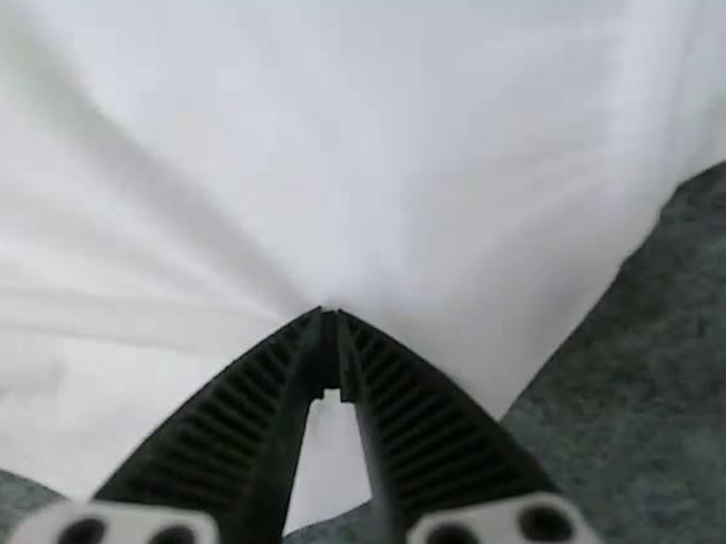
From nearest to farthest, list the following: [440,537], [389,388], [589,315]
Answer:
[440,537] < [389,388] < [589,315]

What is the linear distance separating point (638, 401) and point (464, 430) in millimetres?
64

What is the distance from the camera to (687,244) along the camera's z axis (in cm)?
11.9

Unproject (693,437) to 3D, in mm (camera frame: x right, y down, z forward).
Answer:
(79, 40, 141)

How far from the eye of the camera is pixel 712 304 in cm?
12.4

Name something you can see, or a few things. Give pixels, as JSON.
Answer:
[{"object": "white shirt", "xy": [336, 135]}]

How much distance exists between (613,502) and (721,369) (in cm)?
4.6

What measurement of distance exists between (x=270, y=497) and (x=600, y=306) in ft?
0.263

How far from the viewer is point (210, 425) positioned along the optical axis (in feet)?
0.319

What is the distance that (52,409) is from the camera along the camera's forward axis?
164 millimetres

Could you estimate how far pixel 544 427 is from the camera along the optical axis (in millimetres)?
144

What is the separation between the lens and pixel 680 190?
11.5 centimetres

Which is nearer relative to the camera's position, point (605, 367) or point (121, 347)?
point (605, 367)

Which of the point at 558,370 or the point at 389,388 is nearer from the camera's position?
the point at 389,388

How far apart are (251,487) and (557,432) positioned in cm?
8.6

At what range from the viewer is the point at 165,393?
0.156 metres

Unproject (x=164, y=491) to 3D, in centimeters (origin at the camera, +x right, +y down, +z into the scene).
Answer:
(-2.9, 3.2, 8.5)

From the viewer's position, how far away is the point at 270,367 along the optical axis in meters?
0.113
